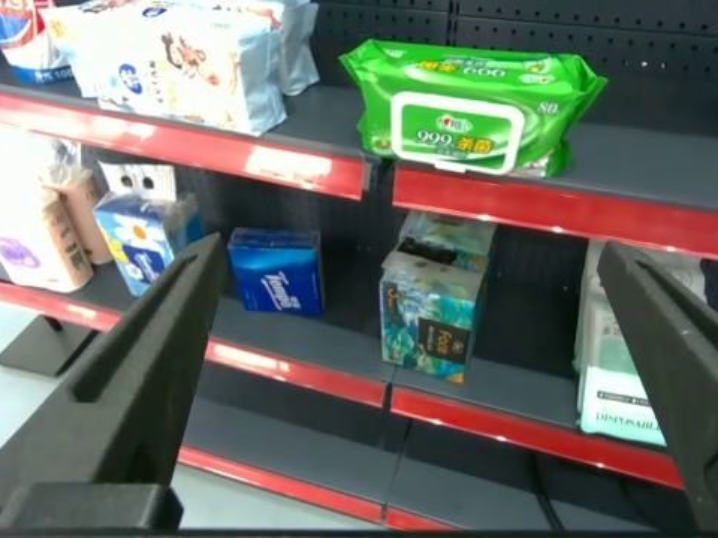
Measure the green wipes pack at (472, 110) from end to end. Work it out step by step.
True span: about 18.3 cm
Edges: (365, 102), (577, 118)
Span in pixels = sqrt((577 - 365)^2 + (118 - 102)^2) = 213 px
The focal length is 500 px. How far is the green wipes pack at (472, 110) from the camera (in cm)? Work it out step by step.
Depth = focal length * true span / span in pixels = 500 * 18.3 / 213 = 43.0 cm
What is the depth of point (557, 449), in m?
0.699
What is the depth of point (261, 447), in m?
1.054
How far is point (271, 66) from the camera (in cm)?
50.2
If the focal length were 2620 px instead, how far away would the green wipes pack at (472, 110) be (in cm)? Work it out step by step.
Depth = focal length * true span / span in pixels = 2620 * 18.3 / 213 = 225.1 cm
